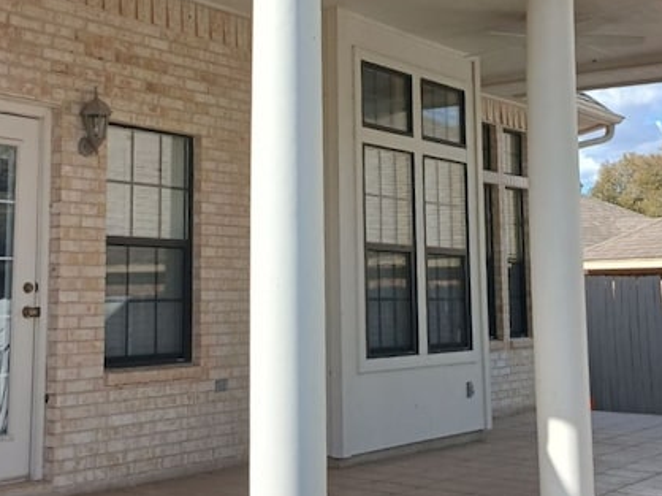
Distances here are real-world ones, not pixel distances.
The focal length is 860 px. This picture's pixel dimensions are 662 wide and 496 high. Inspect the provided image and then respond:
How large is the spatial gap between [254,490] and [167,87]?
4.07 m

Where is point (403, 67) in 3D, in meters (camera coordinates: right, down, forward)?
(0.61, -1.53, 7.51)

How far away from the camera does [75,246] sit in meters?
5.49

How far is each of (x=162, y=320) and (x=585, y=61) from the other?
465 centimetres

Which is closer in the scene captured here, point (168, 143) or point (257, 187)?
point (257, 187)

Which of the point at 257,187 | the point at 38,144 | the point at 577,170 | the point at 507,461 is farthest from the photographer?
the point at 507,461

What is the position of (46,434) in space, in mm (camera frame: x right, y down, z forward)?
(-1794, 1179, 5297)

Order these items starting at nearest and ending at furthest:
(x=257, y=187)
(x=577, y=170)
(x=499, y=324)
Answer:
1. (x=257, y=187)
2. (x=577, y=170)
3. (x=499, y=324)

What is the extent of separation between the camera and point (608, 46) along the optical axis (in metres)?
7.73

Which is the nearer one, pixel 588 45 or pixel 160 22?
pixel 160 22

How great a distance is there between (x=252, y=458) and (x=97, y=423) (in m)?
3.02

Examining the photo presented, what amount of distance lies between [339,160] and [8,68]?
2582mm

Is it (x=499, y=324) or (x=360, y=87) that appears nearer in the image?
(x=360, y=87)

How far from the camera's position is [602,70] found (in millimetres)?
8499

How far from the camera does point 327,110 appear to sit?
679 cm

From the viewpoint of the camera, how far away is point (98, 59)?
577 cm

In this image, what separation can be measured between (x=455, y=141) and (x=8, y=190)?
4275mm

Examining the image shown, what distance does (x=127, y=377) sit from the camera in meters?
5.74

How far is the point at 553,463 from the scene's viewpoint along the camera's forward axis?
4.26m

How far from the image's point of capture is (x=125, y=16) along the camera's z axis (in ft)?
19.6

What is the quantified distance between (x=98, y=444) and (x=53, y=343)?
76cm

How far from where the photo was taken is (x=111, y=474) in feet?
18.4

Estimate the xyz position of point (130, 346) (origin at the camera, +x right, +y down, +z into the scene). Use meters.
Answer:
(-1.40, 0.69, 5.94)
